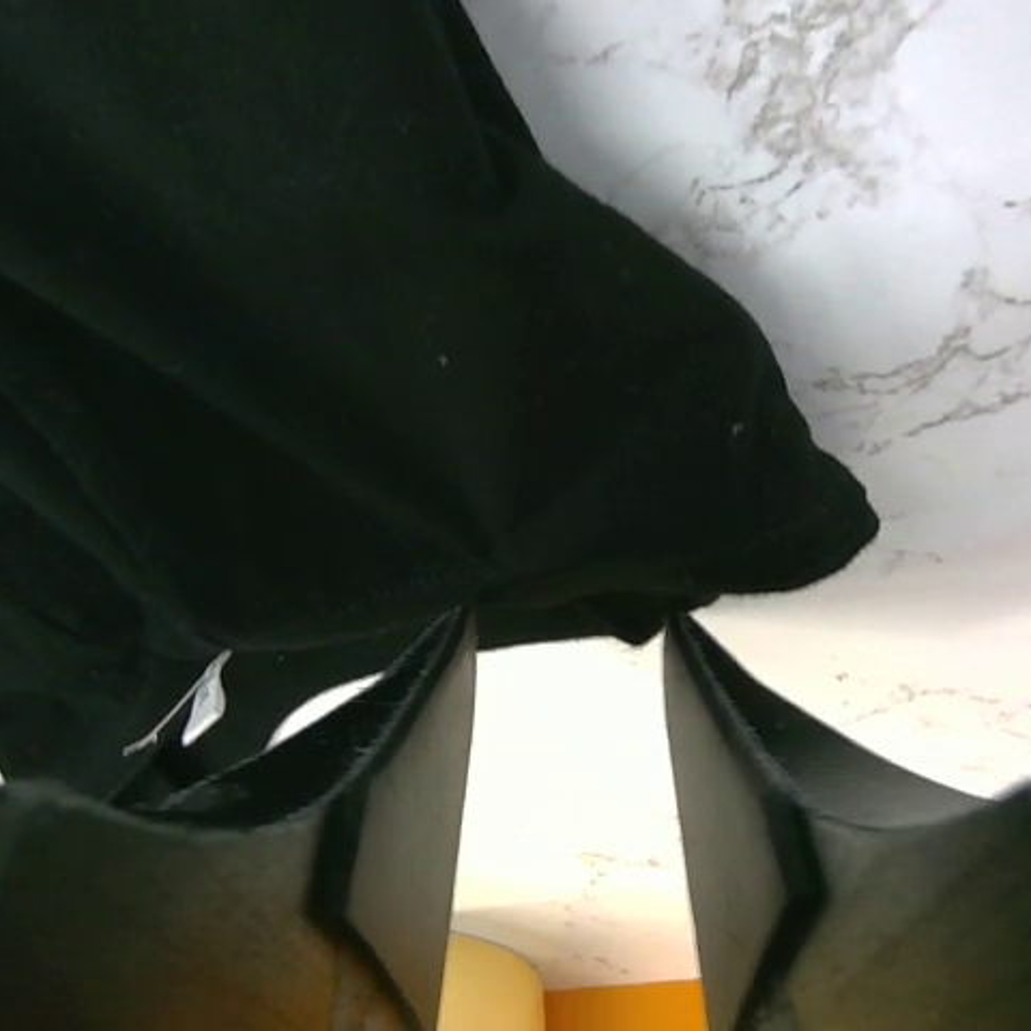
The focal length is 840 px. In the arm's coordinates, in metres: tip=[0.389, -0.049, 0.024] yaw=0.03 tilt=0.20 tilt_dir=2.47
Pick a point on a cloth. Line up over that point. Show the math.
Cloth: pixel (284, 370)
Going straight down, the gripper lands at: (572, 610)
Gap right in the image ≈ -0.039 m
Gap up in the image ≈ 0.051 m
Image right, in the arm's axes = (cos(yaw), sin(yaw)) = (cos(0.03), sin(0.03)) = (1.000, 0.030)
Image up, in the arm's axes = (-sin(yaw), cos(yaw)) = (-0.030, 1.000)
Move = gap right × image right + gap up × image up = -0.039 × (1.000, 0.030) + 0.051 × (-0.030, 1.000) = (-0.041, 0.050) m
Goal = tip + move = (0.389, -0.049) + (-0.041, 0.050) = (0.348, 0.001) m
Distance to move = √((-0.041)² + 0.050²) = 0.065 m
Lined up already (within 0.02 m)? 0.065 ≥ 0.02, so no
